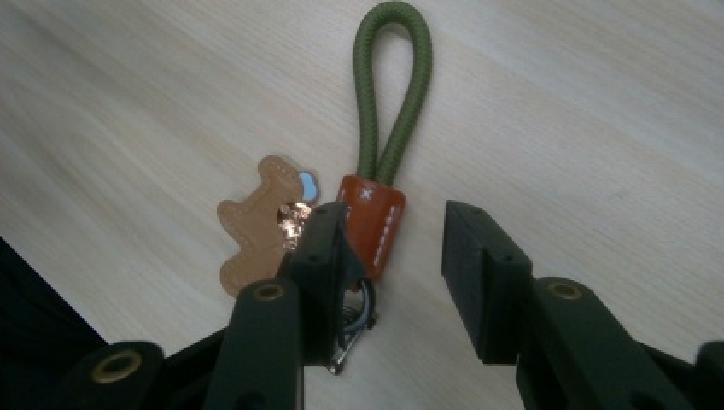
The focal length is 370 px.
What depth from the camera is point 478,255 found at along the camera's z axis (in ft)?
0.25

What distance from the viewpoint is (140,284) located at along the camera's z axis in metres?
0.16

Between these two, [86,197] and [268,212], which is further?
[86,197]

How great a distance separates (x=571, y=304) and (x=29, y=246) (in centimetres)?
22.2

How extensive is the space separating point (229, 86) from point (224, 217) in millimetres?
54

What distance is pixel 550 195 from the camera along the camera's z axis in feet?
0.41

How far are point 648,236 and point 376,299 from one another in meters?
0.09

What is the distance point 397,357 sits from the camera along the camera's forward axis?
13.7 cm

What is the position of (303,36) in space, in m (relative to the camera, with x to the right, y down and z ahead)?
(-0.022, -0.066, 0.144)

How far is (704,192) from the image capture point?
4.53 inches

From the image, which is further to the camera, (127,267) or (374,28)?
(127,267)

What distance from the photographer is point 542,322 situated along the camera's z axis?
6.0 cm

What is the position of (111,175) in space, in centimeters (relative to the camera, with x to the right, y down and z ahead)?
(-11.1, -1.4, 16.4)

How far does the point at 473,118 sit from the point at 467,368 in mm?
88

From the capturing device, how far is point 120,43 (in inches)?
6.39

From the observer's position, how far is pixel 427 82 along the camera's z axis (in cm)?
13.1

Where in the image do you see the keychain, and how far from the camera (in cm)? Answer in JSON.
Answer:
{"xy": [376, 163], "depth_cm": 13.6}

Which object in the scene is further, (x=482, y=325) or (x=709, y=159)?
(x=709, y=159)
